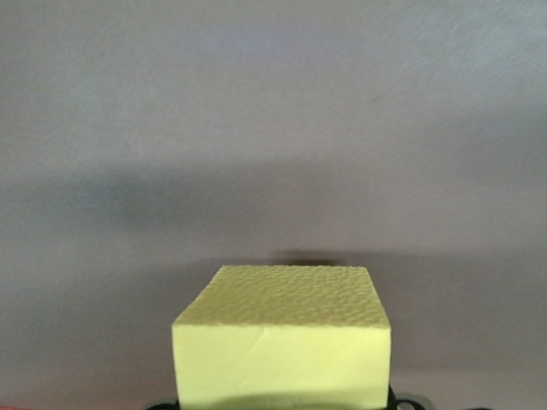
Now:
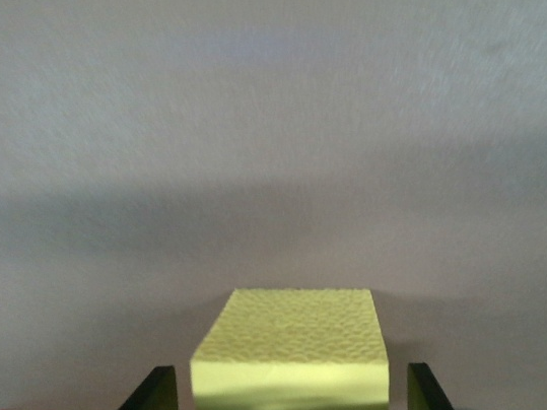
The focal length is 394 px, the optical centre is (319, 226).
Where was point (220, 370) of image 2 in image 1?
moved
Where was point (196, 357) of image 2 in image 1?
moved
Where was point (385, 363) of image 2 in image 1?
moved
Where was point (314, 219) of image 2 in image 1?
[226, 246]
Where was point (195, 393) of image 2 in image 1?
moved
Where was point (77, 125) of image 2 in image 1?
[20, 167]
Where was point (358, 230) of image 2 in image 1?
[266, 256]
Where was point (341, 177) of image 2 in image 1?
[247, 210]
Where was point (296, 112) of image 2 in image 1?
[204, 154]
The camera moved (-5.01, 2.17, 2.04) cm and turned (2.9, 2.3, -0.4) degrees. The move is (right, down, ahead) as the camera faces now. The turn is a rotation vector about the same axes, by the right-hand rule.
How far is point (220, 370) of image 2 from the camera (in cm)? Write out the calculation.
Match in image 1: it moved, so can't triangulate
Estimated depth ~ 11.6 cm
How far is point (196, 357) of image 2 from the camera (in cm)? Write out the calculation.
Match in image 1: it moved, so can't triangulate
Estimated depth ~ 11.8 cm
